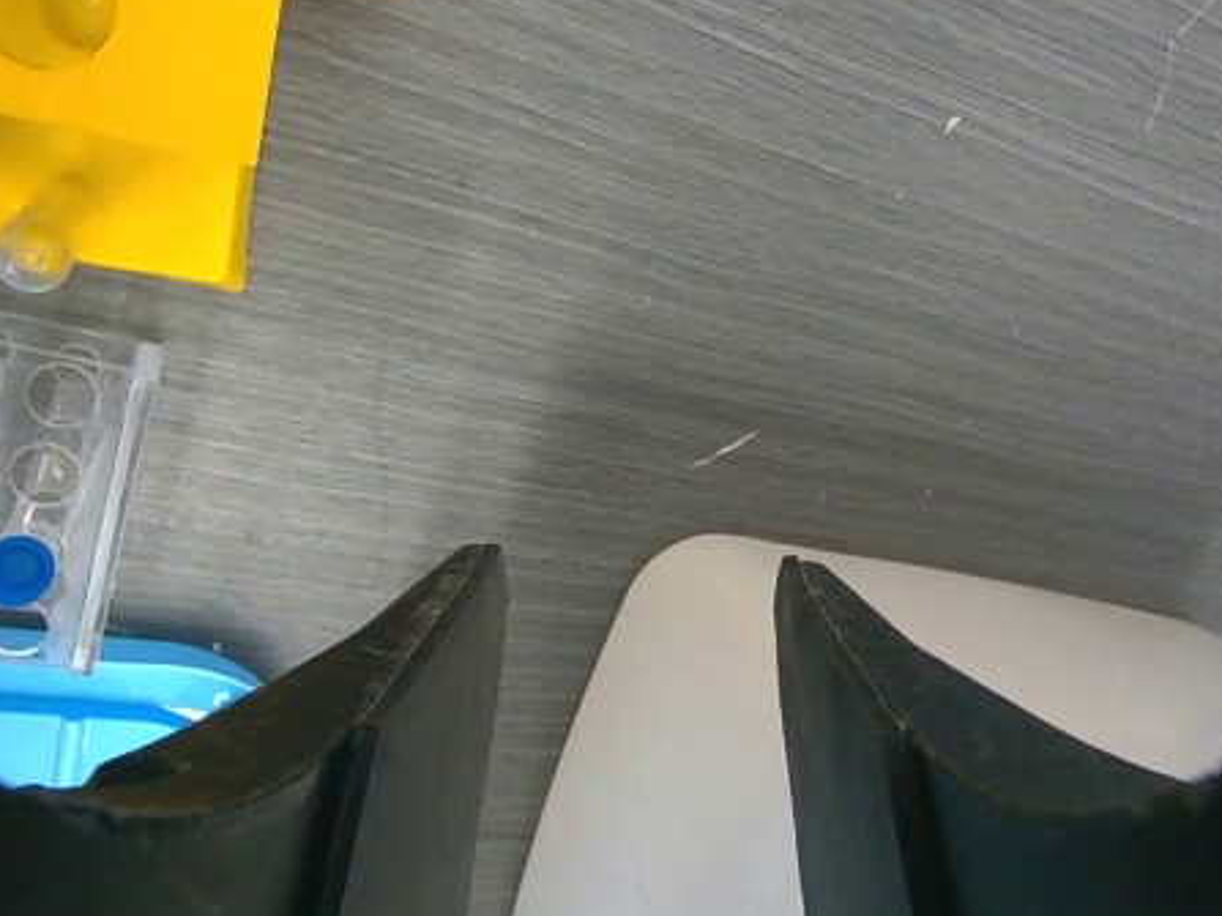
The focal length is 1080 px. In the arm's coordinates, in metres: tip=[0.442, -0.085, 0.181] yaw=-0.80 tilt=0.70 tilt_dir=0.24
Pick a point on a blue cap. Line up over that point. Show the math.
Blue cap: at (15, 570)
Where the gripper would land: (411, 352)
Gap right in the image ≈ -0.089 m
Gap up in the image ≈ -0.020 m
Image right, in the arm's axes = (cos(yaw), sin(yaw)) = (cos(-0.80), sin(-0.80)) = (0.697, -0.717)
Image up, in the arm's axes = (-sin(yaw), cos(yaw)) = (0.717, 0.697)
Move = gap right * image right + gap up * image up = -0.089 * (0.697, -0.717) + (-0.020) * (0.717, 0.697) = (-0.076, 0.050) m
Goal = tip + move = (0.442, -0.085) + (-0.076, 0.050) = (0.366, -0.035) m
Length of the move = sqrt((-0.076)^2 + 0.050^2) = 0.091 m
Lined up already (within 0.02 m)? 0.091 >= 0.02, so no
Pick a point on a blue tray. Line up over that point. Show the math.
Blue tray: at (15, 720)
Where the gripper would land: (411, 352)
Gap right in the image ≈ -0.110 m
Gap up in the image ≈ -0.090 m
Image right, in the arm's axes = (cos(yaw), sin(yaw)) = (cos(-0.80), sin(-0.80)) = (0.697, -0.717)
Image up, in the arm's axes = (-sin(yaw), cos(yaw)) = (0.717, 0.697)
Move = gap right * image right + gap up * image up = -0.110 * (0.697, -0.717) + (-0.090) * (0.717, 0.697) = (-0.141, 0.016) m
Goal = tip + move = (0.442, -0.085) + (-0.141, 0.016) = (0.301, -0.069) m
Length of the move = sqrt((-0.141)^2 + 0.016^2) = 0.142 m
Lined up already (within 0.02 m)? 0.142 >= 0.02, so no
